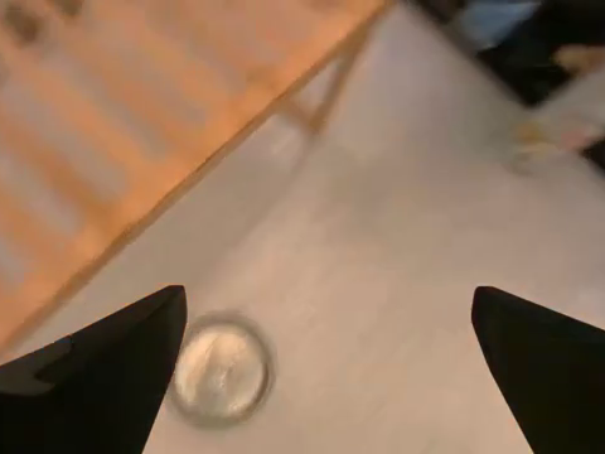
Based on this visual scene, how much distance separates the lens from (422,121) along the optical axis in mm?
438

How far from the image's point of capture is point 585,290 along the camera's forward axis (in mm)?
422

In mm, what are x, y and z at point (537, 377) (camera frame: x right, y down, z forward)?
(47, 30, 82)

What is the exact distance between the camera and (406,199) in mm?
407

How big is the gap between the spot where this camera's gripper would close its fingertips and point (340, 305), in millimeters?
258

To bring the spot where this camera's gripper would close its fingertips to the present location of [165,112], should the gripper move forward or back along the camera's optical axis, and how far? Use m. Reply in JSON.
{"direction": "forward", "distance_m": 0.086}

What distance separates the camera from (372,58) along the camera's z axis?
0.447 m

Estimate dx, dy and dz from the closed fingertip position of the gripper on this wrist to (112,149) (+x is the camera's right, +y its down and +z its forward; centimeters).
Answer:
(-9.4, -5.6, 7.6)

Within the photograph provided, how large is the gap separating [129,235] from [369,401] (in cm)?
25.6

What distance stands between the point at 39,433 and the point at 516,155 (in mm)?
490

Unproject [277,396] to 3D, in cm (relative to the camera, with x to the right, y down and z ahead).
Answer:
(-2.0, 13.8, 32.9)

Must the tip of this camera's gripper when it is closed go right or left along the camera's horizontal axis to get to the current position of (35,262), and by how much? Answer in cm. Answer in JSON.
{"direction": "left", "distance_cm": 11.9}

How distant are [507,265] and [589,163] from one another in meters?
0.175

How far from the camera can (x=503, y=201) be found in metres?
0.431

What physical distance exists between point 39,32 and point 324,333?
0.936ft

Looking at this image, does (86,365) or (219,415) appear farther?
(219,415)

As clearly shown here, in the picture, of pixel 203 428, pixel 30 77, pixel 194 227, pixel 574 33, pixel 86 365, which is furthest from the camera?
pixel 574 33

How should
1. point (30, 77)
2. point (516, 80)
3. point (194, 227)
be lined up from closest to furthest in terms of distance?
point (30, 77) < point (194, 227) < point (516, 80)

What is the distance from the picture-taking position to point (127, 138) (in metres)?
0.188

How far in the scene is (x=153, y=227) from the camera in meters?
0.344

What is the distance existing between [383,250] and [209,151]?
0.766ft

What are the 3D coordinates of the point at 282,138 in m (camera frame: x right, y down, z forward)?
(-0.020, -0.086, 0.396)

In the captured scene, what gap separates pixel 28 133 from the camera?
0.588ft

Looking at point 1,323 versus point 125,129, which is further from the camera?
point 125,129

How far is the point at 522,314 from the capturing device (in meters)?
0.086

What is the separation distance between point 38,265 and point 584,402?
186mm

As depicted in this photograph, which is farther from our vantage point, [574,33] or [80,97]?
[574,33]
